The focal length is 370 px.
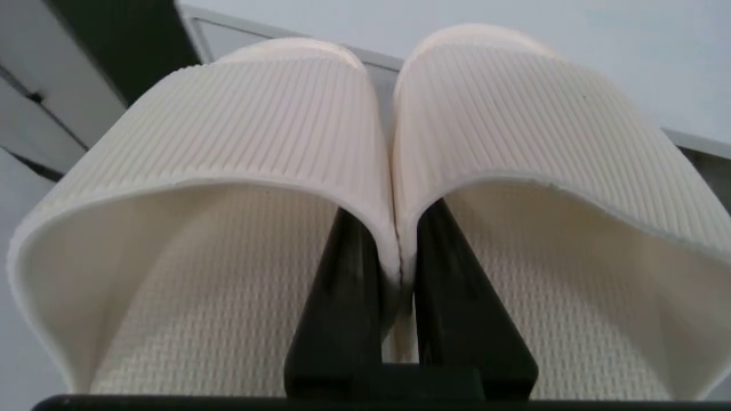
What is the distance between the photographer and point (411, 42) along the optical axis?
1.179ft

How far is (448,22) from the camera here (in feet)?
1.222

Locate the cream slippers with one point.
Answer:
[274,171]

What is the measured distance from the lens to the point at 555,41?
35.4 cm
